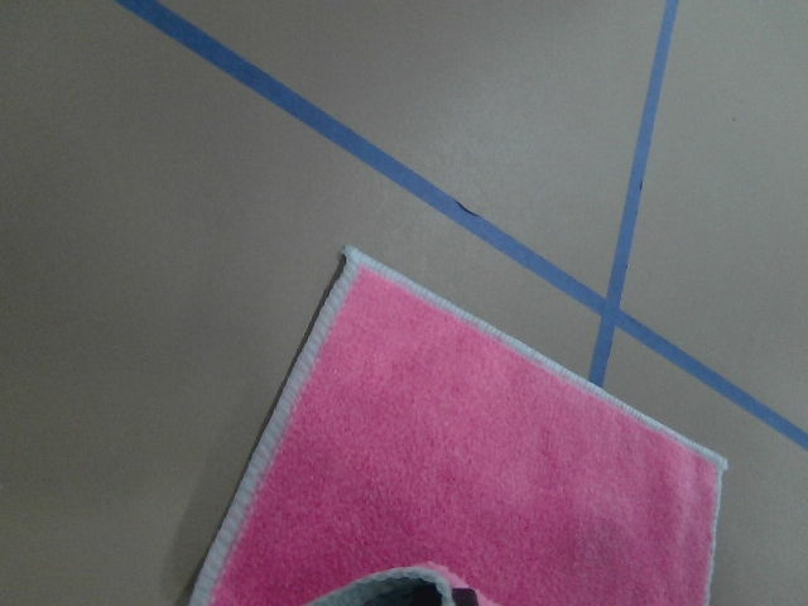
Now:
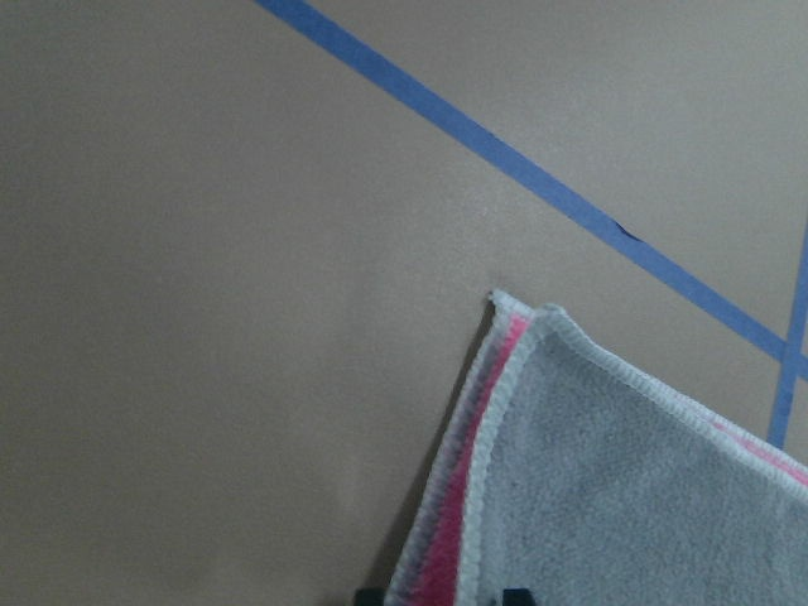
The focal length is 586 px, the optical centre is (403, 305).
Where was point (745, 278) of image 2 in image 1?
[570, 247]
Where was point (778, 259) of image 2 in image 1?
[600, 233]
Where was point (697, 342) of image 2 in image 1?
[526, 297]
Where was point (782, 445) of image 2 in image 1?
[601, 380]
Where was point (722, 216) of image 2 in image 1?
[550, 198]
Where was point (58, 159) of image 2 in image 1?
out of view
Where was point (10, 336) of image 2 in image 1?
out of view
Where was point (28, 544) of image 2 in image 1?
out of view
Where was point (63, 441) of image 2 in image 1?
out of view
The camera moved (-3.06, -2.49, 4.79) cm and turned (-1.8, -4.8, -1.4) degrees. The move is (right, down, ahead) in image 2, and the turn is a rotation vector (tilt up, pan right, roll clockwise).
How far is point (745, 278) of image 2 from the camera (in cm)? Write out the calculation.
Match in image 1: (570, 247)
Lens distortion: small
Without the rotation = (570, 247) rotated by (1.8, 4.8, 1.4) degrees = (627, 231)
Parallax in x = 627 − 745 = -118 px
Pixels from centre = 627 − 403 = 224 px
Depth = (focal length × move right − pixels from centre × move ahead) ÷ parallax = (586 × (-3.06) − 224 × 4.79) ÷ (-118) = (-1793.16 − 1072.96) ÷ (-118) = -2866.12 ÷ (-118) = 24.3 cm
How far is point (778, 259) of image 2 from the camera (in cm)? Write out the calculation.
Match in image 1: (600, 233)
Lens distortion: small
Without the rotation = (600, 233) rotated by (1.8, 4.8, 1.4) degrees = (659, 217)
Parallax in x = 659 − 778 = -119 px
Pixels from centre = 659 − 403 = 256 px
Depth = (focal length × move right − pixels from centre × move ahead) ÷ parallax = (586 × (-3.06) − 256 × 4.79) ÷ (-119) = (-1793.16 − 1226.24) ÷ (-119) = -3019.4 ÷ (-119) = 25.4 cm
